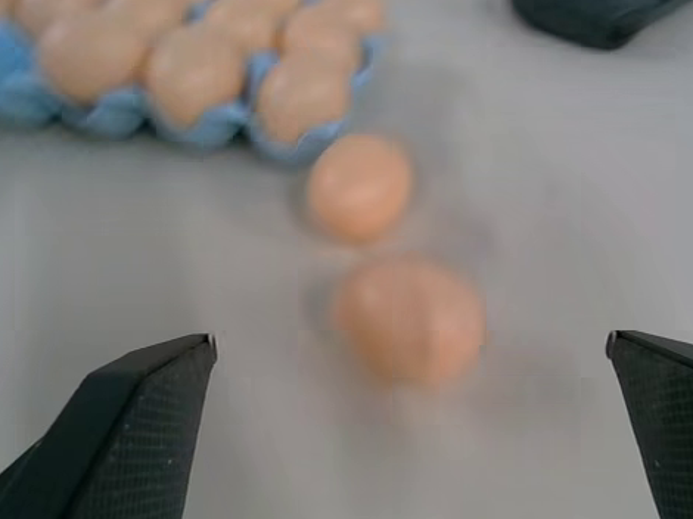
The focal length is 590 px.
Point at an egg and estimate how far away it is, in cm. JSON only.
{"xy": [407, 313], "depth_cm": 17.3}
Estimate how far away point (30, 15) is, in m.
0.292
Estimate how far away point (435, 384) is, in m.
0.185
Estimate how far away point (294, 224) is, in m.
0.242
